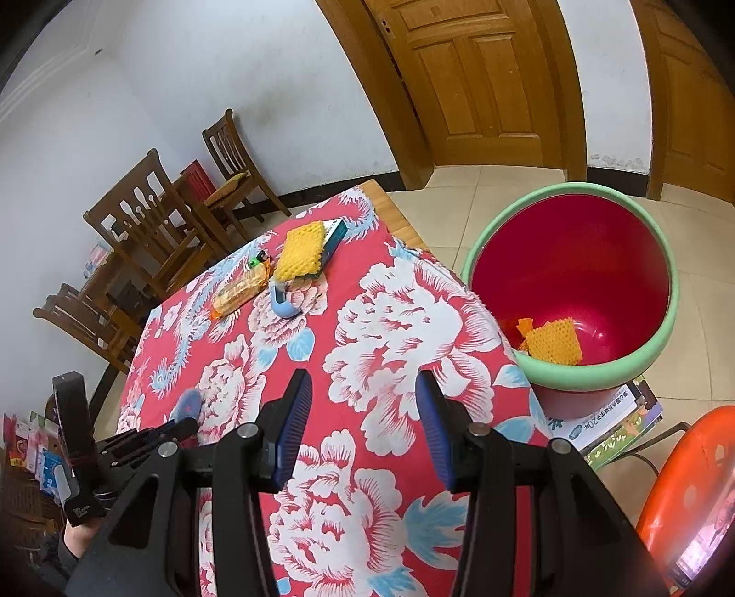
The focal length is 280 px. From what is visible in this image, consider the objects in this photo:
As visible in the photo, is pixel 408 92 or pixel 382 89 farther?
pixel 408 92

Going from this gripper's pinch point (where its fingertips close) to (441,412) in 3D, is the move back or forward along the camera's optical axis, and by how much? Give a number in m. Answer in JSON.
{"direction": "back", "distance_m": 0.042}

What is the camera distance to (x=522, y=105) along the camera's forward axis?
3.171 feet

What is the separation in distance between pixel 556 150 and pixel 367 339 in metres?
1.513

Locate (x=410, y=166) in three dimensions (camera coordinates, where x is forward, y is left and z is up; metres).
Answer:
(1.360, -0.246, 0.730)

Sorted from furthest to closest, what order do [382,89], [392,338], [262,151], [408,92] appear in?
[262,151], [408,92], [382,89], [392,338]

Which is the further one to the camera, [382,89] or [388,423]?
[382,89]

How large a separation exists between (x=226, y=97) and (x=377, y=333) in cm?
199.7

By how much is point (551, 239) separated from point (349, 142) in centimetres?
140.0

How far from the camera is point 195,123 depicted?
5.167 ft

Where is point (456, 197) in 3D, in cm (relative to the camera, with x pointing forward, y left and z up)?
(128.1, -45.5, 53.1)

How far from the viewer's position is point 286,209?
75.54 inches

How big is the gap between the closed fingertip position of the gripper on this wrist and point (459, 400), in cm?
7.8

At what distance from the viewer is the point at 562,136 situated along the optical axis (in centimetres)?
92.2

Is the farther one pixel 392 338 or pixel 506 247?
pixel 506 247

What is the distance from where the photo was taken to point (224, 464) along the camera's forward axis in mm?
60

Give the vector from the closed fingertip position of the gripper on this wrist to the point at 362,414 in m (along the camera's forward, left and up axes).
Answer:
(0.063, 0.003, -0.042)

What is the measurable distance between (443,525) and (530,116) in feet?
5.171

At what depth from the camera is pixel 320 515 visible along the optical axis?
15.0 cm

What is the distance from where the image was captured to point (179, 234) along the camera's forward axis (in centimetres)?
105.1

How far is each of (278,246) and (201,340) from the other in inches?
7.25

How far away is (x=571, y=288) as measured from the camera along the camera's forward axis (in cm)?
35.8

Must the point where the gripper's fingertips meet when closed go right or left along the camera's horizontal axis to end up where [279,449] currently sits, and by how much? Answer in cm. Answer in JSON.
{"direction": "left", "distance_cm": 2.6}

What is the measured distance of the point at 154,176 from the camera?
37.44 inches

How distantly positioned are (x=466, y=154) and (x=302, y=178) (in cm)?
107.5

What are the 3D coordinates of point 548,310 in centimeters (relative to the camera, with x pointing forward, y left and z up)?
(39.8, -30.4, -1.0)

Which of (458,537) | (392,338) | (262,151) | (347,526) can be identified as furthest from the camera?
(262,151)
